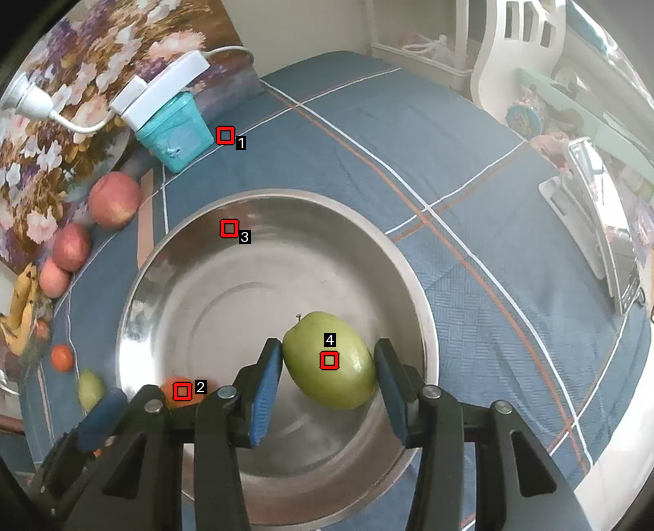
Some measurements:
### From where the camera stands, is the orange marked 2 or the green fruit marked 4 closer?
green fruit

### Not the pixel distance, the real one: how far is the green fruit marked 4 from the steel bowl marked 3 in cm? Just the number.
13

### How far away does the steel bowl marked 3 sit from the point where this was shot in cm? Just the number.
18

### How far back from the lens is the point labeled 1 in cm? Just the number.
26

